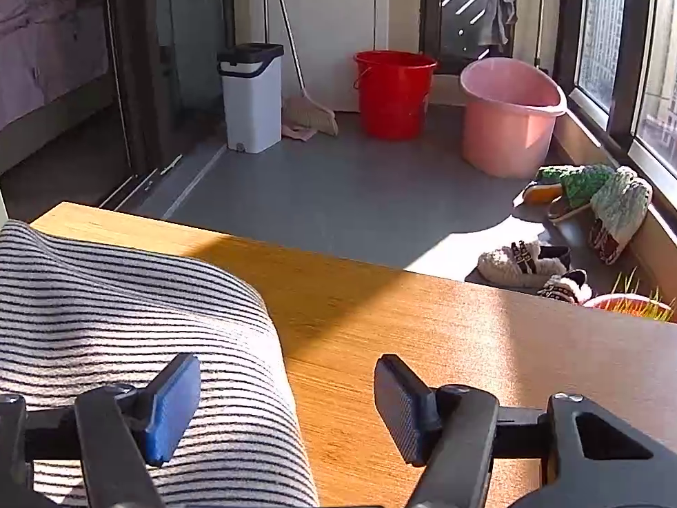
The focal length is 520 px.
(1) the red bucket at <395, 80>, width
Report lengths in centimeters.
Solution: Probably around 27.4 cm.
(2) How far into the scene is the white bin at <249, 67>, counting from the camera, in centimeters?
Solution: Somewhere near 173.4 cm.
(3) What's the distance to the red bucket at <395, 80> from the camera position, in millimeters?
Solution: I'd estimate 1877 mm.
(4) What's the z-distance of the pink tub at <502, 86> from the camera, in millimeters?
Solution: Somewhere near 1866 mm.
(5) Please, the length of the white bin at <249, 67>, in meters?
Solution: Best guess, 0.409 m.
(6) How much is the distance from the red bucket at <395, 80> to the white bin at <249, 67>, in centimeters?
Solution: Approximately 56.4 cm.
